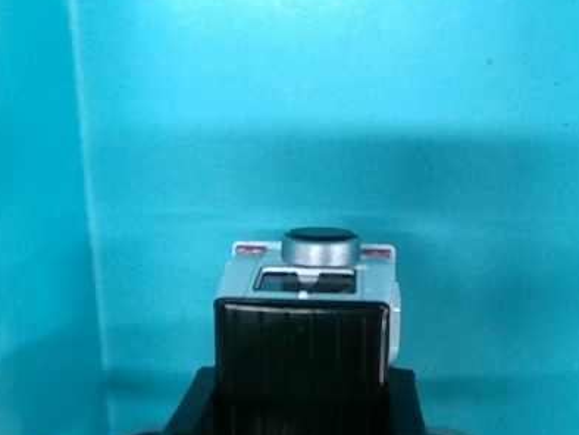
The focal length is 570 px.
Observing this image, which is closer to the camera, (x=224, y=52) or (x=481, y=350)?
(x=224, y=52)

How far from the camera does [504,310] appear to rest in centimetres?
21.7

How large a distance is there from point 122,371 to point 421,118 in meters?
0.151

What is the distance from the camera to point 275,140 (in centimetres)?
20.6

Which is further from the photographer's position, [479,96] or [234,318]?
[479,96]

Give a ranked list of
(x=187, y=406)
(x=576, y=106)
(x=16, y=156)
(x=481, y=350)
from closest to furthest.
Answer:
1. (x=187, y=406)
2. (x=16, y=156)
3. (x=576, y=106)
4. (x=481, y=350)

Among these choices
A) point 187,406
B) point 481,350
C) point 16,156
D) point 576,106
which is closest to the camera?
point 187,406

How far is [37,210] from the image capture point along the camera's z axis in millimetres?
185

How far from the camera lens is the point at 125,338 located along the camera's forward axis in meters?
0.228

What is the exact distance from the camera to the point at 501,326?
0.219m

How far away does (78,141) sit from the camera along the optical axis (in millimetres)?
207

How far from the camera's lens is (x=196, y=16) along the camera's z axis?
0.644 feet

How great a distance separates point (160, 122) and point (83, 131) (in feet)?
0.091

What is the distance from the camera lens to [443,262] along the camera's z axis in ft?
0.700

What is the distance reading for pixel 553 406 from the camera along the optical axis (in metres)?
0.227

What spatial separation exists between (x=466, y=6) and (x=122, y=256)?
154 millimetres

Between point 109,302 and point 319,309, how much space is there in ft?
0.371

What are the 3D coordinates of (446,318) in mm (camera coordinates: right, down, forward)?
(61, 39, 219)

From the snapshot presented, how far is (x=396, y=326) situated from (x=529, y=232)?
9.0 centimetres

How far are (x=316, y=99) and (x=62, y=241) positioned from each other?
99 mm

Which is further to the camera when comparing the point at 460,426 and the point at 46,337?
the point at 460,426

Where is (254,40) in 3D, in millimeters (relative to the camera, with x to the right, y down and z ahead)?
(-12, -62, 197)

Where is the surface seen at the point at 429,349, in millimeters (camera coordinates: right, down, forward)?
(56, 52, 222)
